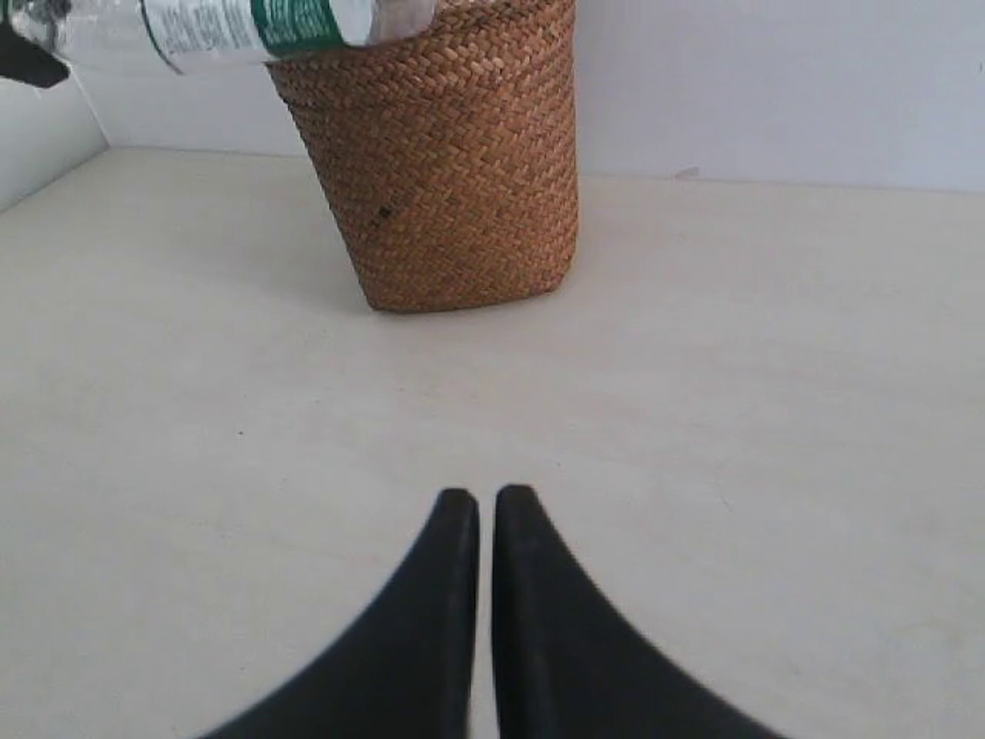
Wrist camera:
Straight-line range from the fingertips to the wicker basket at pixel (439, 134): 16.2 inches.
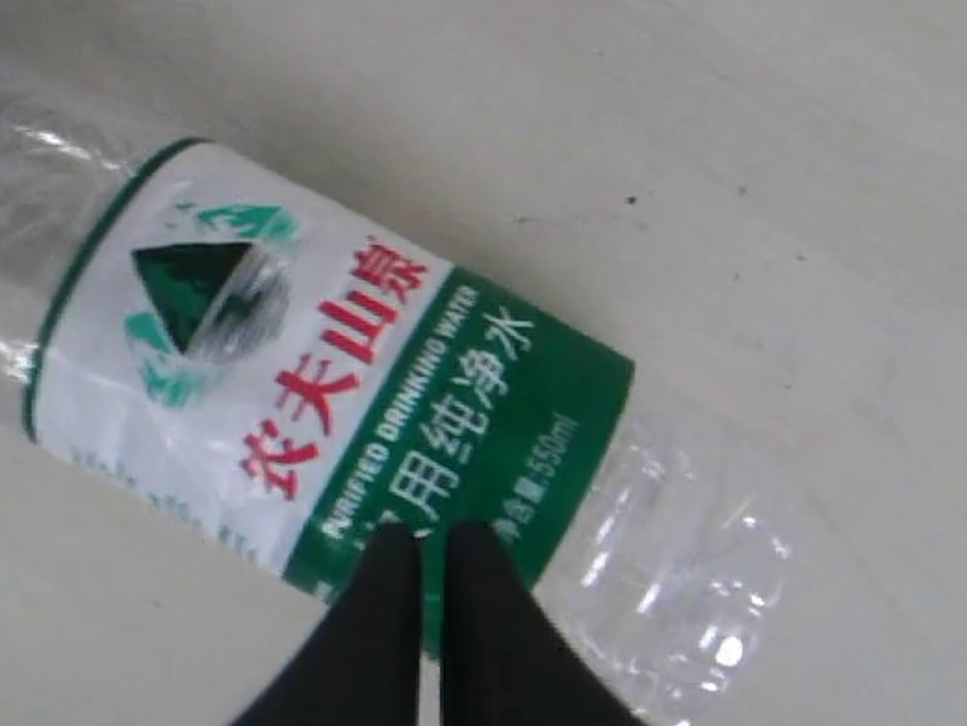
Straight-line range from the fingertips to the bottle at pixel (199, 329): 2.6 inches.
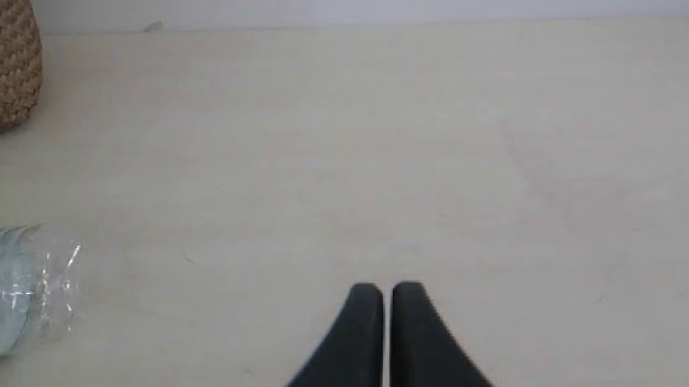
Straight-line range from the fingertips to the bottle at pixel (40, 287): 12.3 inches.
